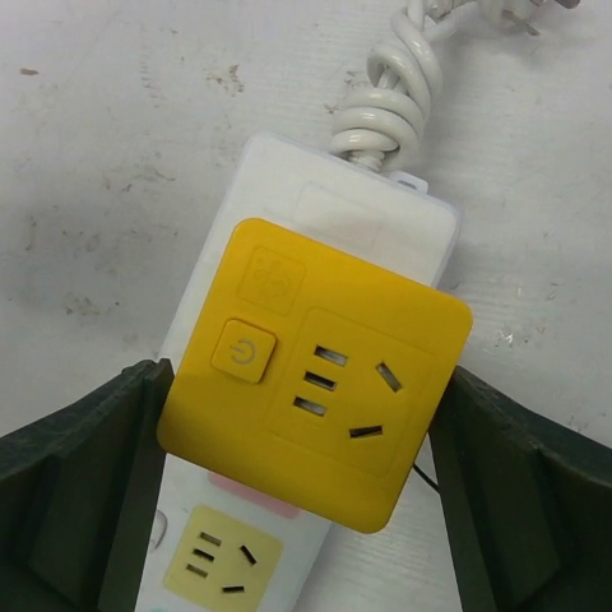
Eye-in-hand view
Identify the yellow plug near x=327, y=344 and give its position relative to the camera as x, y, z in centimeters, using the axes x right, y down, z forward. (0.4, 0.9, 12.3)
